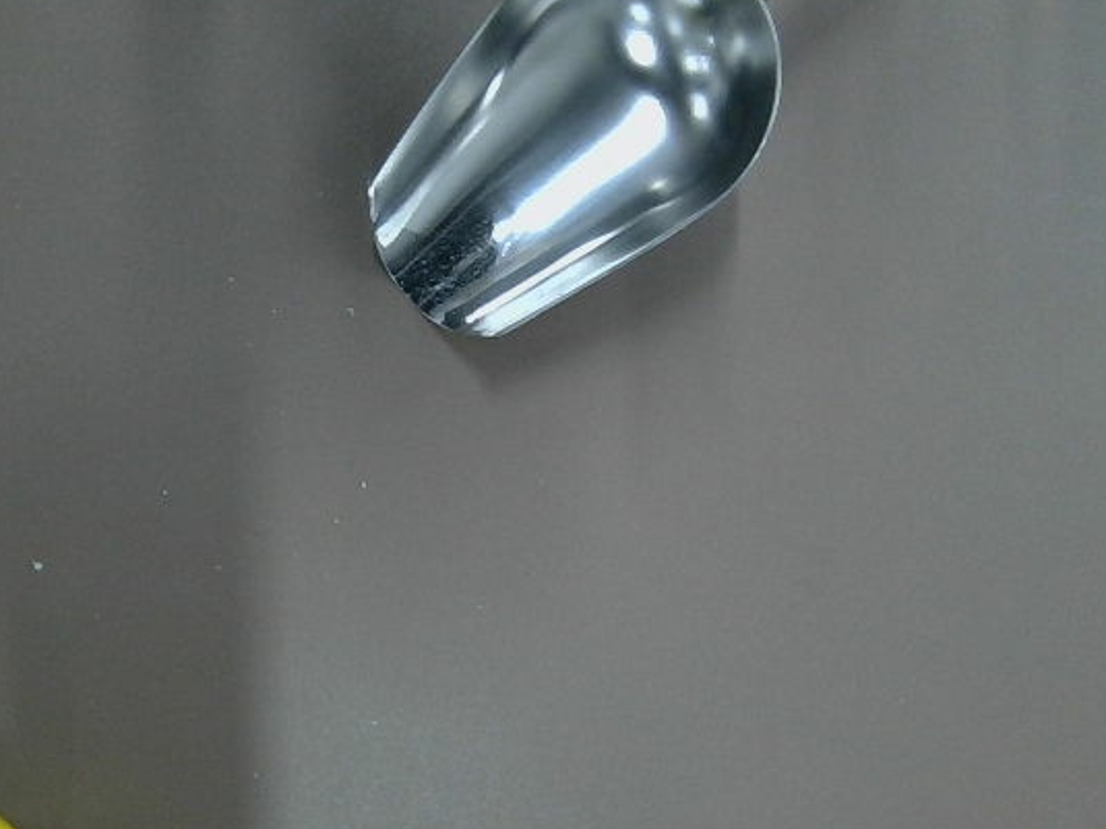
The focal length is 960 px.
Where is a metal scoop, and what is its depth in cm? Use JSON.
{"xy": [606, 106], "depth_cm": 32.6}
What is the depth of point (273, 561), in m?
0.345
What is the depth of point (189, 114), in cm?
34.1
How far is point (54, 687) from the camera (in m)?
0.341
